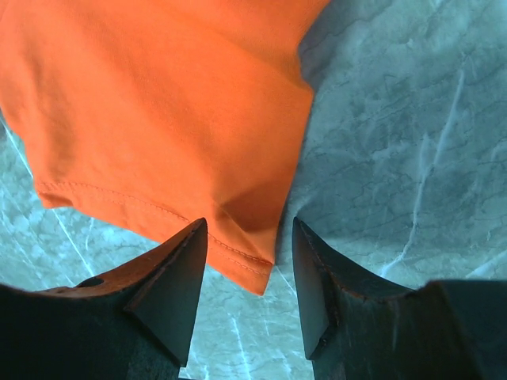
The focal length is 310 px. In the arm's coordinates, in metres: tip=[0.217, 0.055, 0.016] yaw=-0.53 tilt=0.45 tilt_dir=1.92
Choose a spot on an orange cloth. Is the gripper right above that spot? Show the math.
Orange cloth: at (157, 112)
Going straight down, the gripper lands at: (251, 223)
Gap right in the picture ≈ -0.042 m
Gap up in the picture ≈ 0.051 m
Picture right, in the arm's axes = (cos(yaw), sin(yaw)) = (cos(-0.53), sin(-0.53)) = (0.863, -0.506)
Picture up, in the arm's axes = (-sin(yaw), cos(yaw)) = (0.506, 0.863)
Move = gap right · picture right + gap up · picture up = -0.042 · (0.863, -0.506) + 0.051 · (0.506, 0.863) = (-0.010, 0.065) m
Target = tip + move = (0.217, 0.055) + (-0.010, 0.065) = (0.207, 0.120) m
Distance to move = √((-0.010)² + 0.065²) = 0.066 m
Lined up (within 0.02 m)? 0.066 ≥ 0.02, so no
